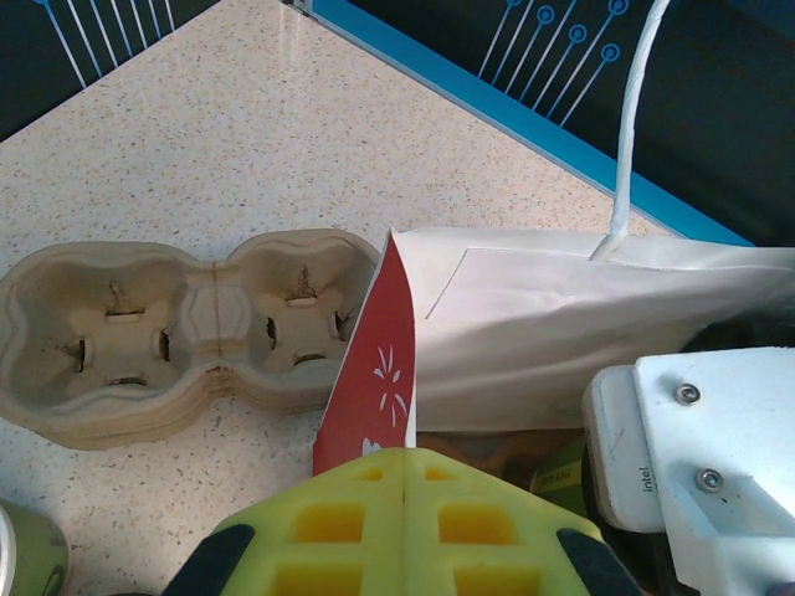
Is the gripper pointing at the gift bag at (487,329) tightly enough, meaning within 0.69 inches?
no

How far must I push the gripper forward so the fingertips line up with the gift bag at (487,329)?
I'd say 3.3 inches.

